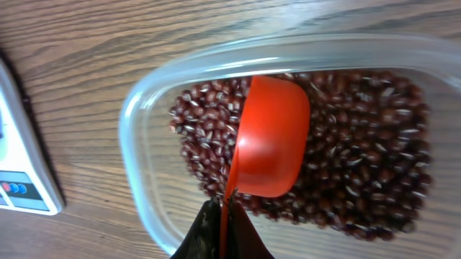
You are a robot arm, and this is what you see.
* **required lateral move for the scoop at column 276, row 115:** right
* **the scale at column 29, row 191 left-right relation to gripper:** left
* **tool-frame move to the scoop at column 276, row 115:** 2 cm right, then 3 cm up, then 2 cm forward
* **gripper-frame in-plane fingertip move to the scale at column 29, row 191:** 22 cm left, then 10 cm down
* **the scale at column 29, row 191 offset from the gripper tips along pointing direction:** 13 cm
